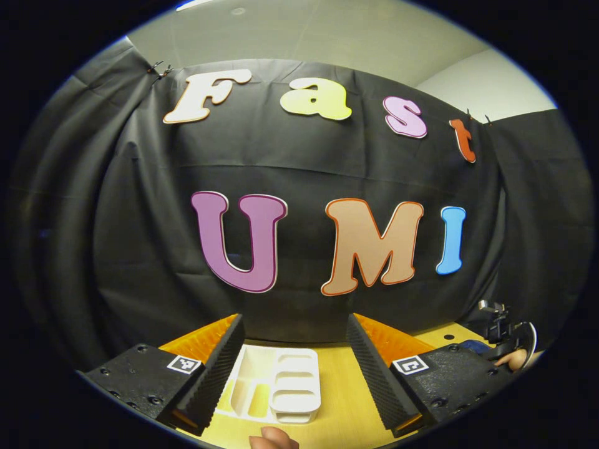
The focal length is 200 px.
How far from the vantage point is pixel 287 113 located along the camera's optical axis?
0.554 meters

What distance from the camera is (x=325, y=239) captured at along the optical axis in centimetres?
54.2

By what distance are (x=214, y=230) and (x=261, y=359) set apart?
0.429 meters

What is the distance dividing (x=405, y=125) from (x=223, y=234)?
775 mm

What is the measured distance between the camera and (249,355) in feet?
1.365

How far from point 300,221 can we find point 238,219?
16.8cm

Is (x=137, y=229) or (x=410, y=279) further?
(x=410, y=279)

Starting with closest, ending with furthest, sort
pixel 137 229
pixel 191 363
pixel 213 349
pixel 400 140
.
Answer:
pixel 191 363 < pixel 213 349 < pixel 137 229 < pixel 400 140

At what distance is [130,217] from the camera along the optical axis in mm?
459

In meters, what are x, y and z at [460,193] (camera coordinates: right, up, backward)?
(0.661, 0.148, -0.618)

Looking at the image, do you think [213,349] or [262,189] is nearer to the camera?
[213,349]

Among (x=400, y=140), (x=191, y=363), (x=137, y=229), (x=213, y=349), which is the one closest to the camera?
(x=191, y=363)

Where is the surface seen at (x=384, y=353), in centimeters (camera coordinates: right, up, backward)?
(4.4, -7.5, -7.6)

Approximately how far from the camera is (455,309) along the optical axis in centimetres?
62.5

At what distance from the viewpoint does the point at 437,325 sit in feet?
2.035

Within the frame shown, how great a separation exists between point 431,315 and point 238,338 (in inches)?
33.52

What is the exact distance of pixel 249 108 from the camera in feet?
1.794

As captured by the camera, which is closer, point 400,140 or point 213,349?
point 213,349

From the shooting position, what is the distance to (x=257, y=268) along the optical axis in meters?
0.524

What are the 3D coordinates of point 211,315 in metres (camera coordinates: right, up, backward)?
(-0.310, -0.363, -0.584)

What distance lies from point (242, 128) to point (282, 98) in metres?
0.195

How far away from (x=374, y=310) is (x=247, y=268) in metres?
0.452

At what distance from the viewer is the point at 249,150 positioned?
531 millimetres
